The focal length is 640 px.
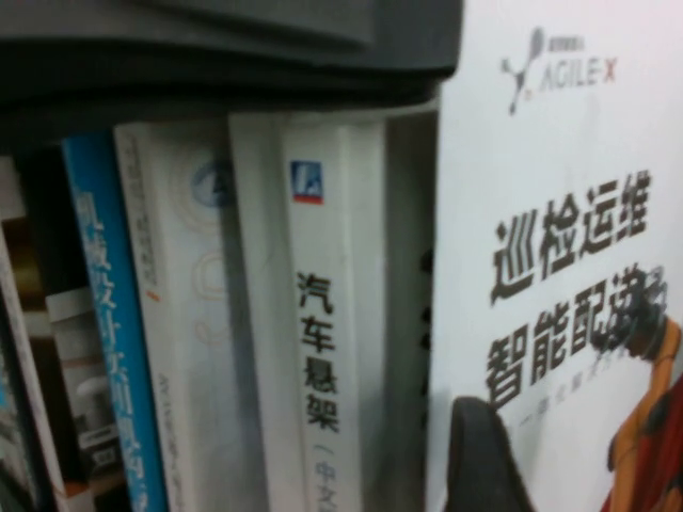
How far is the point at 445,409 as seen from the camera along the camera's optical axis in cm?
12.7

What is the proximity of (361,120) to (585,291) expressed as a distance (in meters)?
0.077

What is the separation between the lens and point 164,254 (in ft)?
0.503

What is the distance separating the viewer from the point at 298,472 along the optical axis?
157 millimetres

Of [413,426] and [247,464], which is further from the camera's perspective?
[247,464]

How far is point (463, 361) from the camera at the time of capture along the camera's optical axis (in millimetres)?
128

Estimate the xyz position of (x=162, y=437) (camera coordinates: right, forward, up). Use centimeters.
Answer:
(-4.8, 18.5, -5.0)

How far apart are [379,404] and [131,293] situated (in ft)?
0.259

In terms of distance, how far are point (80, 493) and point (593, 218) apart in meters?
0.216

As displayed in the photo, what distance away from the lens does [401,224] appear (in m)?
0.128

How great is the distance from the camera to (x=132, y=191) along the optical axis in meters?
0.154

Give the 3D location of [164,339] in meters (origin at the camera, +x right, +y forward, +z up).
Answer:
(-0.043, 0.166, -0.020)

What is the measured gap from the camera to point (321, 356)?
0.444 feet

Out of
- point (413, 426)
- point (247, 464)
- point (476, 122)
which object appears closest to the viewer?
point (476, 122)

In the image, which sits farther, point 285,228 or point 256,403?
point 256,403

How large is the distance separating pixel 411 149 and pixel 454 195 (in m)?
0.016

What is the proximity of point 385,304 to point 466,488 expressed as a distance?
0.053 metres

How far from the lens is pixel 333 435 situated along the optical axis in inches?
5.54

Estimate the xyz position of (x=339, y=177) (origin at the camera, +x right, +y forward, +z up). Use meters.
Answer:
(0.001, 0.117, 0.016)

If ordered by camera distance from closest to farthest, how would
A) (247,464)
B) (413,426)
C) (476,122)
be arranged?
(476,122)
(413,426)
(247,464)

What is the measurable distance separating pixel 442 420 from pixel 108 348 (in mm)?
106

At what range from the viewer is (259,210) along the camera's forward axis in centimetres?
14.0
